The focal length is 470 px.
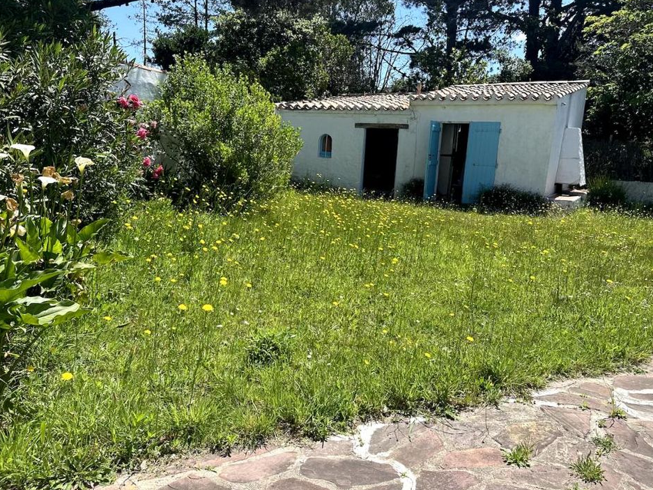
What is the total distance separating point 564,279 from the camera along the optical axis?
17.6 feet

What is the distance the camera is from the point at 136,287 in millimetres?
3938

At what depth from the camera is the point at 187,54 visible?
8.54 metres

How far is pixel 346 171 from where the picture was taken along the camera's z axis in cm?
1389

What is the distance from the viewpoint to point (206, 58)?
18.2 m

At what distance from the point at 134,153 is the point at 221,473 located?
3.99 m

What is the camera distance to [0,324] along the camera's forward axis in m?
2.10

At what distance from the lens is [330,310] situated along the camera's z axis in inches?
158

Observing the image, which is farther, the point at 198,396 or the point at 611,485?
the point at 198,396

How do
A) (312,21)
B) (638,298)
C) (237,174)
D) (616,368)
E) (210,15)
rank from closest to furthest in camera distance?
1. (616,368)
2. (638,298)
3. (237,174)
4. (312,21)
5. (210,15)

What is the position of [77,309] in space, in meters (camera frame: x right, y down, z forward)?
(-1.20, 0.31, 2.28)

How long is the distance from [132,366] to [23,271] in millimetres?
818

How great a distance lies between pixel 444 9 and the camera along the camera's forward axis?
23920mm

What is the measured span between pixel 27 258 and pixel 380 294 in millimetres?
2985

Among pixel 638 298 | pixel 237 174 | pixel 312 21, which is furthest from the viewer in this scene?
pixel 312 21

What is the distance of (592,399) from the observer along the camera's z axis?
302 cm

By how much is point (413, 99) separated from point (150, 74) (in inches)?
275

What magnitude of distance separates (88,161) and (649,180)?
47.7 feet

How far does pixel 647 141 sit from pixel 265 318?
14.4 meters

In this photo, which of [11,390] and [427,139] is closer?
[11,390]

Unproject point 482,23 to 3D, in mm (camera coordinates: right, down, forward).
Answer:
(8268, -11739, 24579)

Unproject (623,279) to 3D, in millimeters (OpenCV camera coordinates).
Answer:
(3525, 404, 5559)

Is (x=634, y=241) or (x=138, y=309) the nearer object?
(x=138, y=309)
